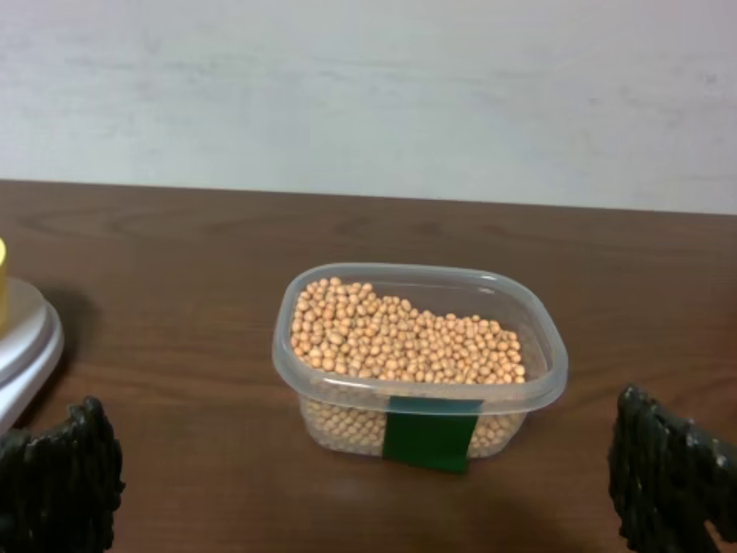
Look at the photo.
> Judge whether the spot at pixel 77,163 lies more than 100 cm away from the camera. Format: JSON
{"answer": false}
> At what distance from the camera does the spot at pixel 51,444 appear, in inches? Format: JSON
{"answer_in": 3.0}
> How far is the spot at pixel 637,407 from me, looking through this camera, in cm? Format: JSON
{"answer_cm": 9.0}
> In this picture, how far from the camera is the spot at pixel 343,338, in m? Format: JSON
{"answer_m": 0.281}
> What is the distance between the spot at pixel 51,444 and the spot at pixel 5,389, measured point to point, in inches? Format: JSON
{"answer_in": 10.4}
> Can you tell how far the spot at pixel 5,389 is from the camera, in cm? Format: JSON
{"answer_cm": 28.1}
